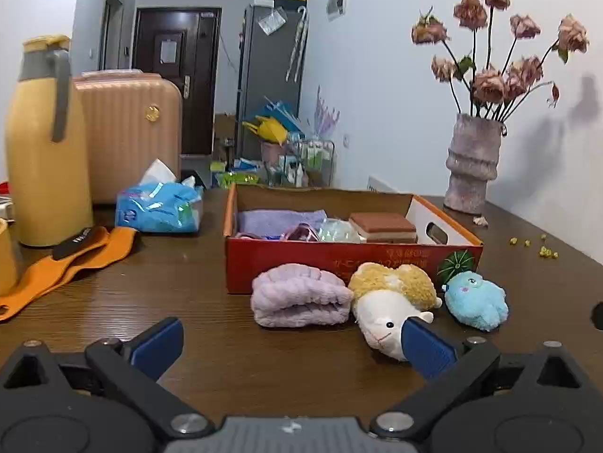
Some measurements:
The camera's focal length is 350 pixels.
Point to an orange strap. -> (60,268)
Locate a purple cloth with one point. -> (279,221)
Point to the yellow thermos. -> (48,145)
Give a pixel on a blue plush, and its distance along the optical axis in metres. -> (477,299), 0.362m
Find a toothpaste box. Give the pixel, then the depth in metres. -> I'd need a view that shows the toothpaste box, and this one doesn't.
